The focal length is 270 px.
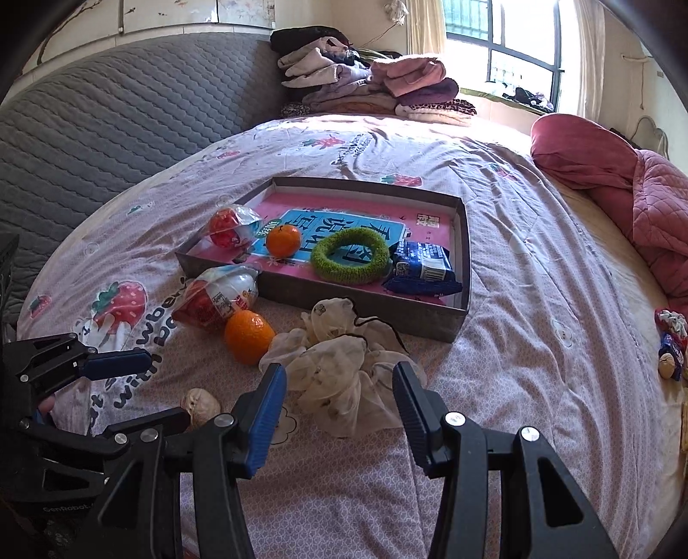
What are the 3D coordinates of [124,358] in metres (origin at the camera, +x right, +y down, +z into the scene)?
(-0.150, 0.040, 0.135)

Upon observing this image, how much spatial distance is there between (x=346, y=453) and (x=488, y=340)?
0.144m

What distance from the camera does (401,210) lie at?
1.137 ft

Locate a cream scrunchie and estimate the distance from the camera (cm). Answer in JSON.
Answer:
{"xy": [340, 379], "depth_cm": 13.0}

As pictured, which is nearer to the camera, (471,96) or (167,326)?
(167,326)

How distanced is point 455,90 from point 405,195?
1.011 metres

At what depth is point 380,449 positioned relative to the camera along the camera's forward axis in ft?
0.483

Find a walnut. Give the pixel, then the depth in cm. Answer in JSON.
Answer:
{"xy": [198, 403], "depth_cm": 15.1}

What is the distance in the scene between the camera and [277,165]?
1.637ft

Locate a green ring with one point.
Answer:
(350, 256)

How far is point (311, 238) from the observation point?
0.988 ft

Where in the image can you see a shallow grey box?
(360, 302)

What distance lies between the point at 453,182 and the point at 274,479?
509 mm

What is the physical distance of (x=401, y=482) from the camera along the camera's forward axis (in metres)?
0.130

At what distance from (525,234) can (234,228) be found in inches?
15.35

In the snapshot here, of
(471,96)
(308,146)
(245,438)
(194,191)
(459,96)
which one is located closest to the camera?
(245,438)

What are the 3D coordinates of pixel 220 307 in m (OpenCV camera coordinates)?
(-0.090, 0.005, 0.182)

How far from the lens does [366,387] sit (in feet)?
0.448

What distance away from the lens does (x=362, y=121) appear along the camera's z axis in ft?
2.517

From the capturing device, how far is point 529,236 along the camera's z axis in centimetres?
30.7

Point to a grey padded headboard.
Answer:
[106,120]

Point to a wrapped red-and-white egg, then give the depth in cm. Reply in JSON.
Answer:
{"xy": [214, 301], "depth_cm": 18.0}

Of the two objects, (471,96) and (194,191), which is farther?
(471,96)
